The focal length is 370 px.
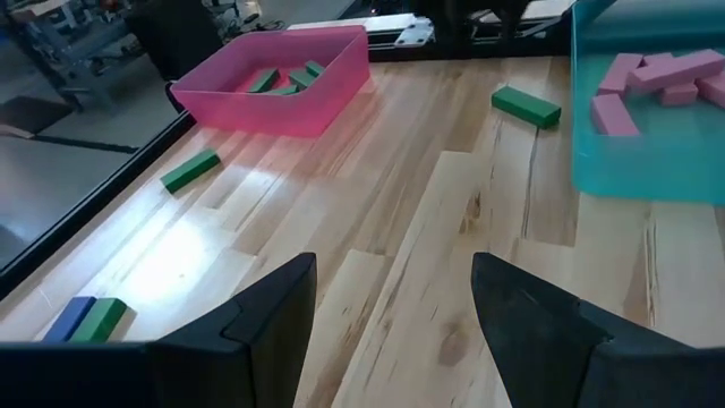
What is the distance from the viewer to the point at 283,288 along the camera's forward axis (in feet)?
0.26

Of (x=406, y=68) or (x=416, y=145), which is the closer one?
(x=416, y=145)

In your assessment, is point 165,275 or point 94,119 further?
point 94,119

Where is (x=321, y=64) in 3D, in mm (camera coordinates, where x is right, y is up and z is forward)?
(-72, 235, 601)

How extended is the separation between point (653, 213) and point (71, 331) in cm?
50.4

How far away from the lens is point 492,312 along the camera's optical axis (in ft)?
0.30

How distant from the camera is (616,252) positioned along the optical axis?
0.887 feet

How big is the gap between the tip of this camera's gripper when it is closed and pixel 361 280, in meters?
0.20

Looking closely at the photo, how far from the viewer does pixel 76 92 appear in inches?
135.33

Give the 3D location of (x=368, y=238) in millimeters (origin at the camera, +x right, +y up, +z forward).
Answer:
(3, -28, 337)

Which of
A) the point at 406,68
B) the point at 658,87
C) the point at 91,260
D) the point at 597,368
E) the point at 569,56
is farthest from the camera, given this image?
the point at 406,68

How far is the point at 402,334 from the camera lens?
0.27m

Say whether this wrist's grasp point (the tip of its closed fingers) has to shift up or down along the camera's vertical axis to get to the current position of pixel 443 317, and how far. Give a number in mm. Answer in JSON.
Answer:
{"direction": "down", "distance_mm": 62}

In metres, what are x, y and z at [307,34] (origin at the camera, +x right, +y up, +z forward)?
(-0.091, 0.273, 0.577)

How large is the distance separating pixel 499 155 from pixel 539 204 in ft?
0.25

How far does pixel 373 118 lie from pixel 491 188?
0.643 ft

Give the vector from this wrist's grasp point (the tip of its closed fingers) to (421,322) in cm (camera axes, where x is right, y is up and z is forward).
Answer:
(3.2, -6.5, 16.0)

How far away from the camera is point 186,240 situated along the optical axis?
39.6 cm

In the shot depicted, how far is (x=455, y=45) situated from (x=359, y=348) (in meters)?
0.44

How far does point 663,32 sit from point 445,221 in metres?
0.35

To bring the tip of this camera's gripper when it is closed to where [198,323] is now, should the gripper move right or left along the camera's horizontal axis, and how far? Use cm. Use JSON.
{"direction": "left", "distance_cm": 3.9}

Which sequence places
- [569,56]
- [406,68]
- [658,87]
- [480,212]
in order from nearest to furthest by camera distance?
[480,212] → [658,87] → [569,56] → [406,68]

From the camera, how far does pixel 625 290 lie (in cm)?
25.0

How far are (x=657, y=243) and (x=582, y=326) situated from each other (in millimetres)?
269

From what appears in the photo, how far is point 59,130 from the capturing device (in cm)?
323.2

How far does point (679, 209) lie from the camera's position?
0.28 m

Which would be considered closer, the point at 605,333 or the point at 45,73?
the point at 605,333
